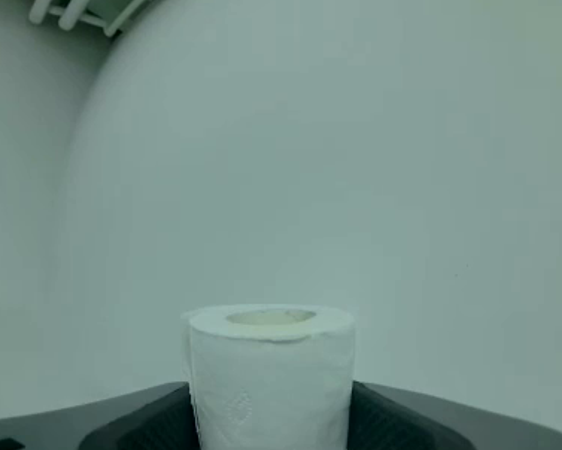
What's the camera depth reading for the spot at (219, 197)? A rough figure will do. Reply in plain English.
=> Around 0.24 m.
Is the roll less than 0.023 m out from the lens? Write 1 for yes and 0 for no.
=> 0
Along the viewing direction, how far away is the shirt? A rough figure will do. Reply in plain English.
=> I can't see the shirt here.
